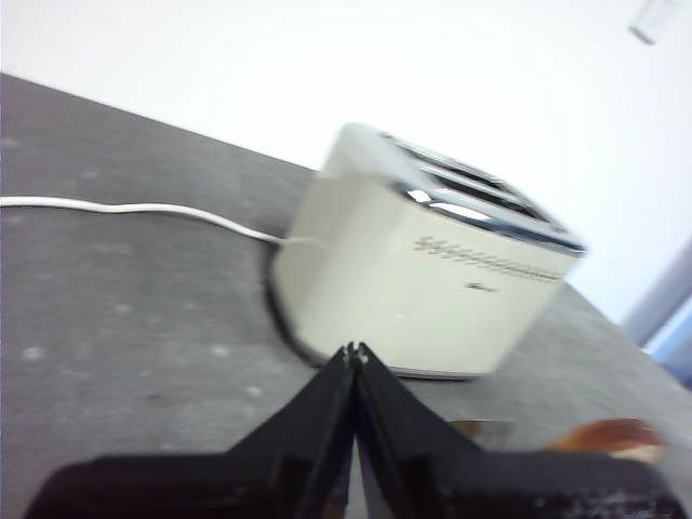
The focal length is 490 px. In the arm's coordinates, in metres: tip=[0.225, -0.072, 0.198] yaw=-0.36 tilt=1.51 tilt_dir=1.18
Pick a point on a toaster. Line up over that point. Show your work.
Toaster: at (433, 293)
Going straight down, the gripper lands: below the picture
Offset right in the picture ≈ 0.103 m
Offset up in the picture ≈ 0.234 m
Picture right, in the arm's axes = (cos(yaw), sin(yaw)) = (cos(-0.36), sin(-0.36)) = (0.936, -0.352)
Picture up, in the arm's axes = (-sin(yaw), cos(yaw)) = (0.352, 0.936)
Move = offset right * picture right + offset up * picture up = 0.103 * (0.936, -0.352) + 0.234 * (0.352, 0.936) = (0.179, 0.183) m
Target = tip + move = (0.225, -0.072) + (0.179, 0.183) = (0.404, 0.111) m
Distance to move = sqrt(0.179^2 + 0.183^2) = 0.256 m
Lined up already (within 0.02 m)? 0.256 >= 0.02, so no
